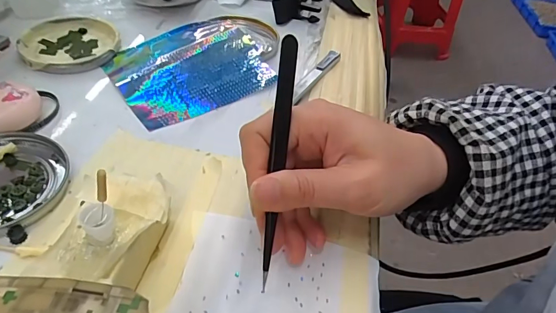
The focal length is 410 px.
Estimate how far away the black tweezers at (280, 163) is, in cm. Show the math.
Edges: (290, 34), (262, 292)
Physical span parallel to the image plane ≈ 14.0 cm
Span in the image = √((290 − 262)² + (292 − 34)²) = 260 px
Distance from the camera = focal length × physical span ÷ span in the image = 410 × 14.0 ÷ 260 = 22.1 cm
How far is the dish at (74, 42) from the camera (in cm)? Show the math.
Edges: (16, 45), (120, 45)
Physical span parallel to the image plane ≈ 9.2 cm
Span in the image = 120 − 16 = 104 px
Distance from the camera = focal length × physical span ÷ span in the image = 410 × 9.2 ÷ 104 = 36.3 cm
